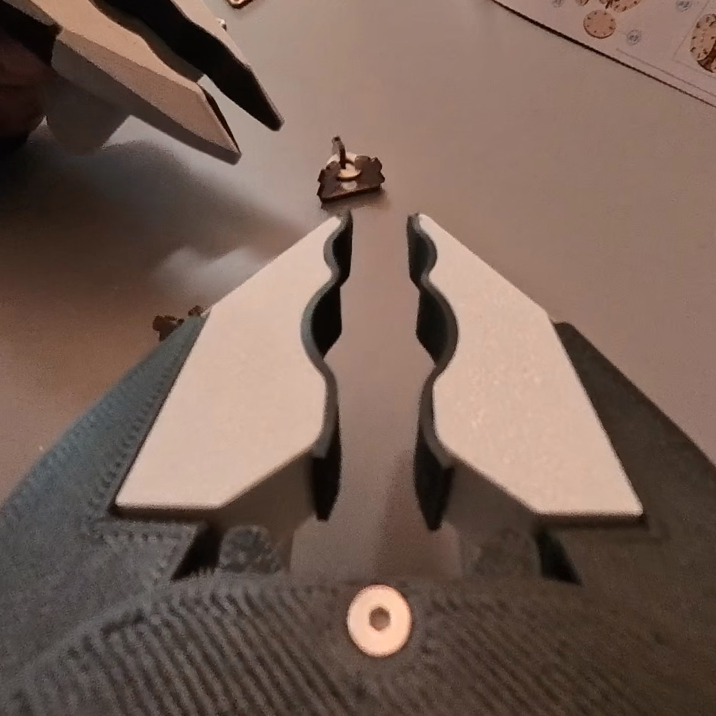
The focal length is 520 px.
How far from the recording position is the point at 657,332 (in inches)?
7.84

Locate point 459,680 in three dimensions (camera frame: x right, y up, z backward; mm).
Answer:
(9, -28, -52)

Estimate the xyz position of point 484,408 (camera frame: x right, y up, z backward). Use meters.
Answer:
(0.019, -0.007, -0.078)

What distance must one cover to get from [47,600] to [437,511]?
0.050m

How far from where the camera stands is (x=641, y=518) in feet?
0.217

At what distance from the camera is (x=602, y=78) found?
0.274m

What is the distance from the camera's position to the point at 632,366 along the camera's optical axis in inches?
7.61

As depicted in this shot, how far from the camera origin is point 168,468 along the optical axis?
7.3 cm

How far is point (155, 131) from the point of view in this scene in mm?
252

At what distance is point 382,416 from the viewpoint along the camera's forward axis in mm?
186

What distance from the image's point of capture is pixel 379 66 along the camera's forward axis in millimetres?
279

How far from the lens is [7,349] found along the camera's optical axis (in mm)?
199

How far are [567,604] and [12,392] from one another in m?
0.196

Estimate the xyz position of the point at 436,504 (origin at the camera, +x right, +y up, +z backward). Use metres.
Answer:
(0.012, -0.021, -0.083)
